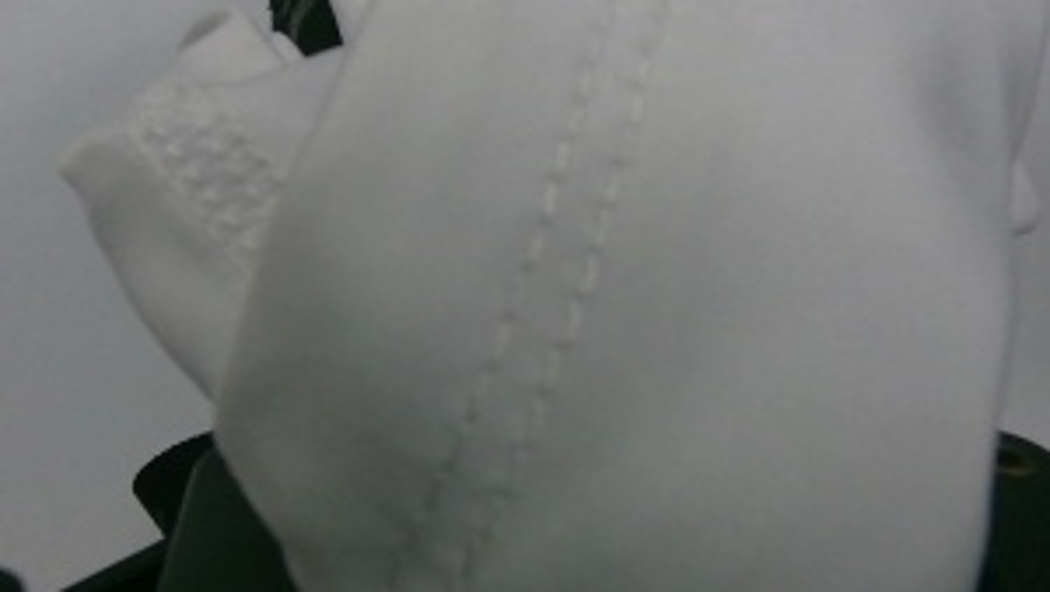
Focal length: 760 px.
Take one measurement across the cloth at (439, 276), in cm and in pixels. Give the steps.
True size: about 8.3 cm
Endpoints: (124, 276), (1006, 276)
Size in pixels = 1006 - 124 = 882 px
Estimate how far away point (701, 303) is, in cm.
5.9
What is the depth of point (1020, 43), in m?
0.076
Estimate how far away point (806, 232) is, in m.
0.061
